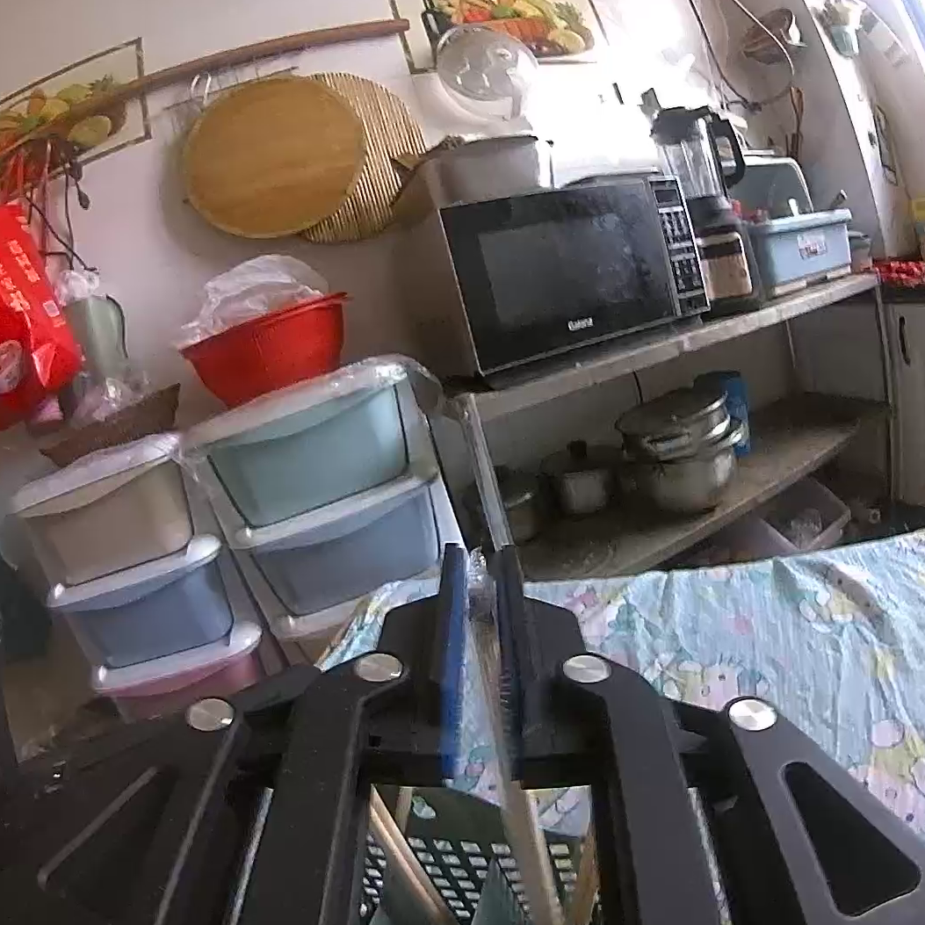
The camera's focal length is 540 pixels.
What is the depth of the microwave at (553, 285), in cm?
83.6
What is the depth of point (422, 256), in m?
0.85
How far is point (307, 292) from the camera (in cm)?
75.8
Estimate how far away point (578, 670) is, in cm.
7.4
